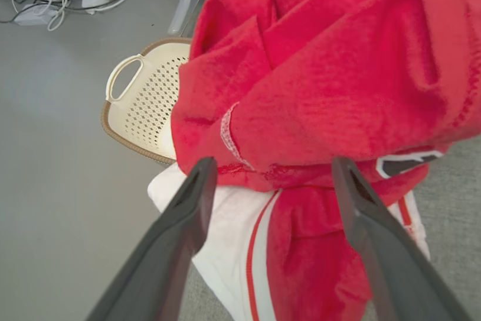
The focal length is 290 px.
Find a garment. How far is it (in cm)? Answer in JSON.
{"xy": [362, 47], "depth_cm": 9.9}
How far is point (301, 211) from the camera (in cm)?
13.0
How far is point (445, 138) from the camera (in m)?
0.090
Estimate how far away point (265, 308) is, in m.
0.124
